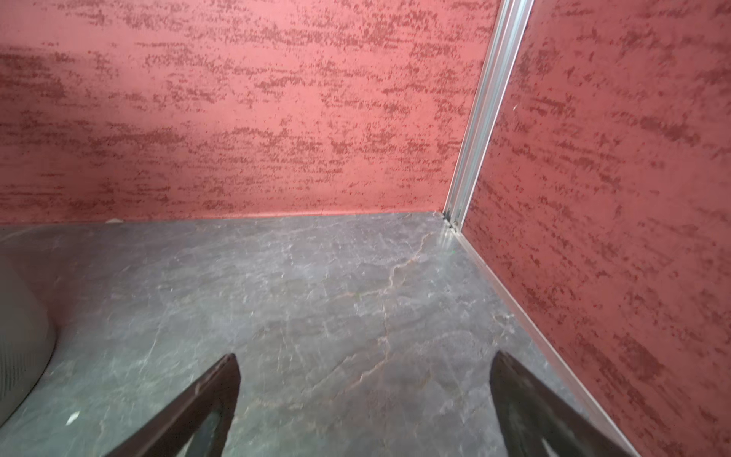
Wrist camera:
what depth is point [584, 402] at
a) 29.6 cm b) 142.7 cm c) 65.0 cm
a
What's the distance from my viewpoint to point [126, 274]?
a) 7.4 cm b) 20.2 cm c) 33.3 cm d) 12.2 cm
c
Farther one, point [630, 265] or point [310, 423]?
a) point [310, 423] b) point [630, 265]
b
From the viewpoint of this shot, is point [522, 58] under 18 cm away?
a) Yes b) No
b
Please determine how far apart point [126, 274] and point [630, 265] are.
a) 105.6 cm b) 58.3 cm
b
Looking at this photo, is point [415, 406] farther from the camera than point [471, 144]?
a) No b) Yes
a
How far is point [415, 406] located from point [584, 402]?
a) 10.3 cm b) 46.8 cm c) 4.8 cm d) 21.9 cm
d
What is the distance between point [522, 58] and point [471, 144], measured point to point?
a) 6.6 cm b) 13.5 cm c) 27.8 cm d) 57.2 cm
b
